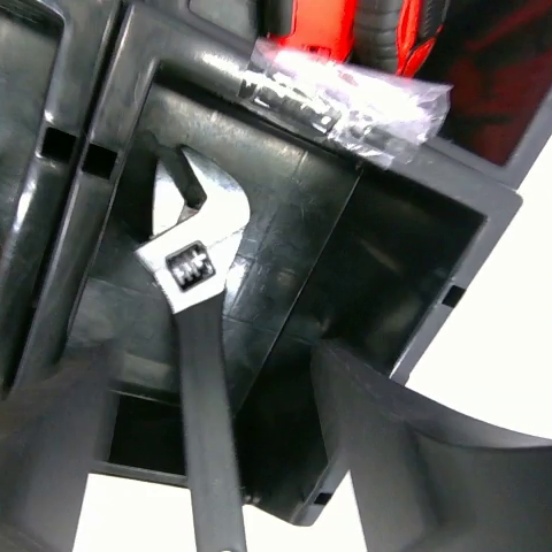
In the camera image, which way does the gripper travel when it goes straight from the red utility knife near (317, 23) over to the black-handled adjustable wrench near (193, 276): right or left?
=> left
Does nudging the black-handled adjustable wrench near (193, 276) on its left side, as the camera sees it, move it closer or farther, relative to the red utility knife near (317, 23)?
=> closer
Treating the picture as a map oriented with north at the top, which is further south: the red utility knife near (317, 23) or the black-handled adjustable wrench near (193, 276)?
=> the black-handled adjustable wrench
